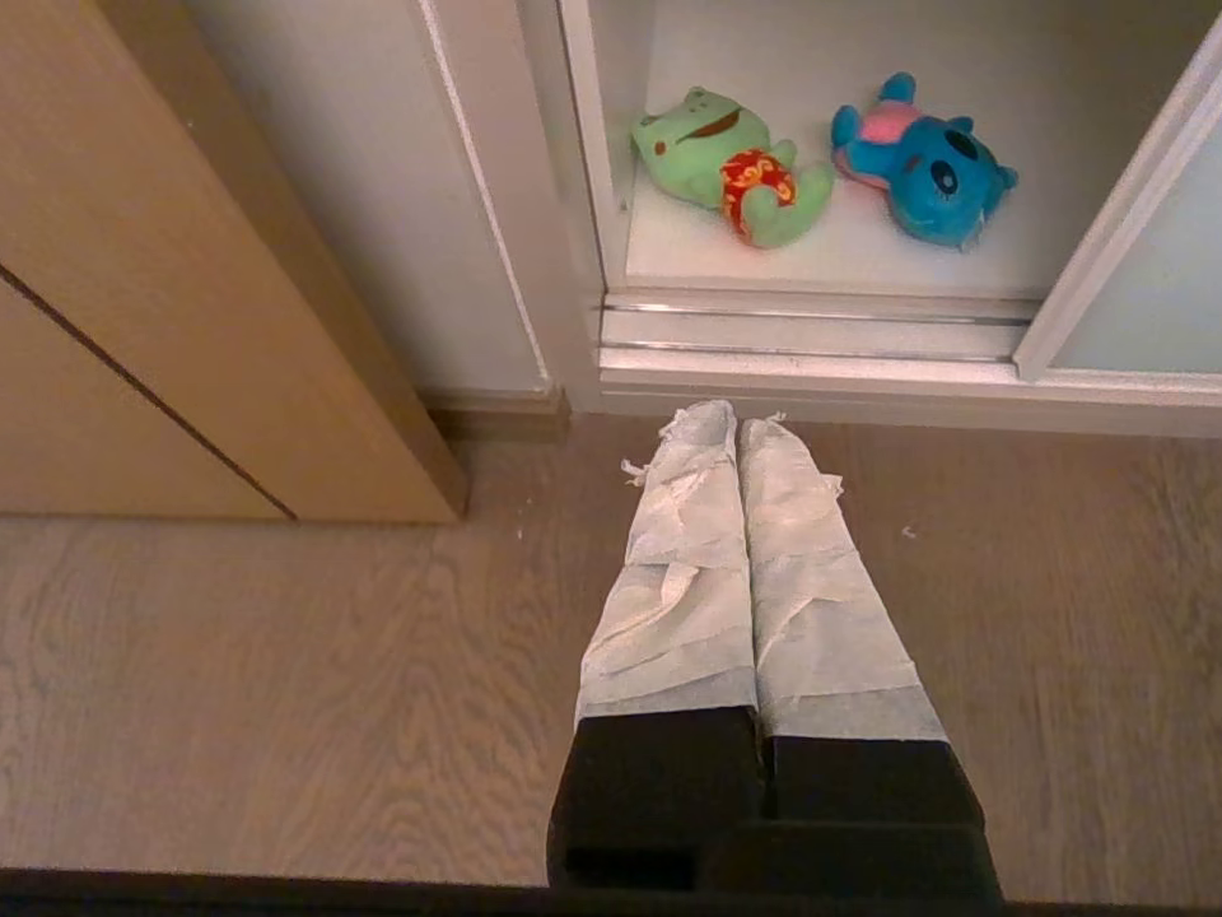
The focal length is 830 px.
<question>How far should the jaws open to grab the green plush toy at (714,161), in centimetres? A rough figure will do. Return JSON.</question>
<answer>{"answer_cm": 10}</answer>
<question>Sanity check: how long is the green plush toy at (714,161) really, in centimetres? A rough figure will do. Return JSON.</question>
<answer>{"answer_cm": 18}</answer>
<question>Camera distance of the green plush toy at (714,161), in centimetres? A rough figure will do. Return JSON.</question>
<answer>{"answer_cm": 75}</answer>
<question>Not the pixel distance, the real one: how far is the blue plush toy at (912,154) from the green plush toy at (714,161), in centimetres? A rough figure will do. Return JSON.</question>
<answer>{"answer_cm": 17}</answer>
